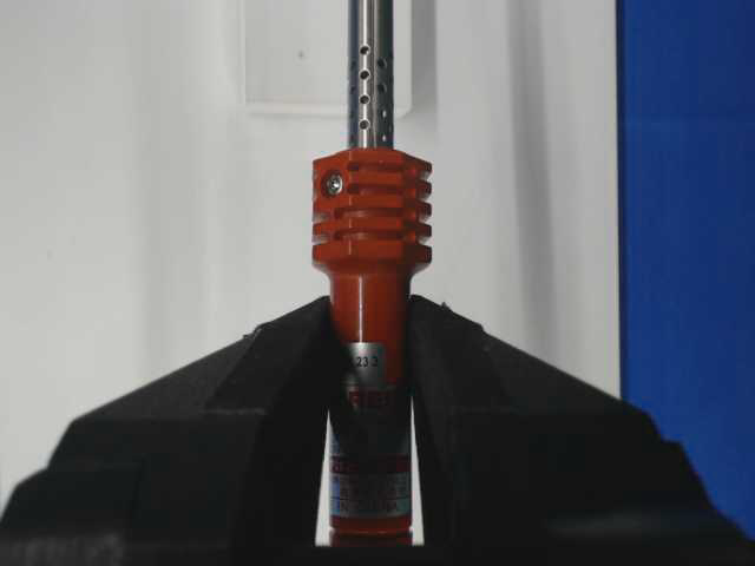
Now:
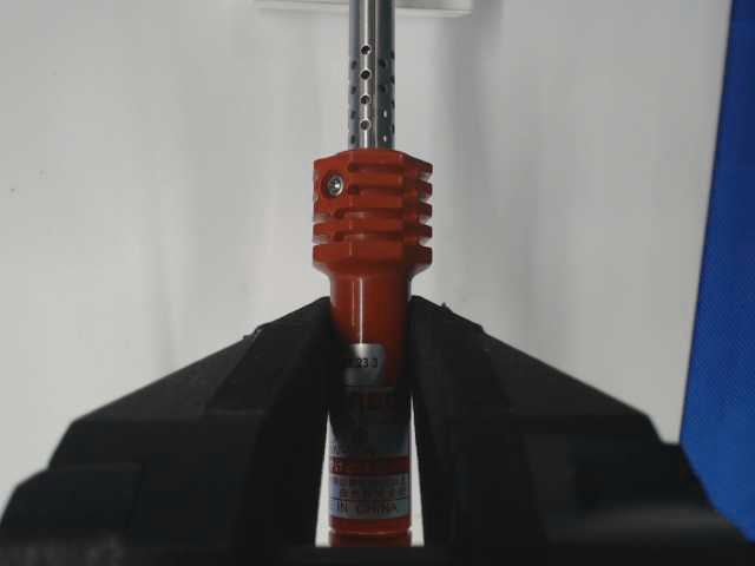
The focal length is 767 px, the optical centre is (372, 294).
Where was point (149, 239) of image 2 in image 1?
[159, 296]
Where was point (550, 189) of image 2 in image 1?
[488, 251]
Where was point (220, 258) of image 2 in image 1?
[217, 311]
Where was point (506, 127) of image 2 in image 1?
[448, 202]
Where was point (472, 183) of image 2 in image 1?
hidden
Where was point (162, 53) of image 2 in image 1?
[173, 148]
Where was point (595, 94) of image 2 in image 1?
[517, 176]
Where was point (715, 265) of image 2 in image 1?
[635, 317]
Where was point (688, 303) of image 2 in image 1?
[614, 347]
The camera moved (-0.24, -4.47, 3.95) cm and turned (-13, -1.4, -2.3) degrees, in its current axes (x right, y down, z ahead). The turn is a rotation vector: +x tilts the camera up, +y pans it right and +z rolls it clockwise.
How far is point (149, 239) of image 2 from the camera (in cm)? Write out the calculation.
In image 1: (159, 296)
Lens distortion: small
Without the rotation = (159, 296) rotated by (13, 1.4, 2.3) degrees = (177, 111)
Shift in y = 111 - 239 = -128 px
Pixels from centre = 111 - 294 = -183 px
Depth = (focal length × move down - pixels from centre × move ahead) / shift = (767 × (-4.47) - (-183) × 3.95) / (-128) = (-3428.49 - (-722.85)) / (-128) = -2705.64 / (-128) = 21.1 cm
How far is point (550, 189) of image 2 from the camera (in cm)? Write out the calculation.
In image 1: (488, 251)
Lens distortion: small
Without the rotation = (488, 251) rotated by (13, 1.4, 2.3) degrees = (518, 76)
Shift in y = 76 - 189 = -113 px
Pixels from centre = 76 - 294 = -218 px
Depth = (focal length × move down - pixels from centre × move ahead) / shift = (767 × (-4.47) - (-218) × 3.95) / (-113) = (-3428.49 - (-861.1)) / (-113) = -2567.39 / (-113) = 22.7 cm
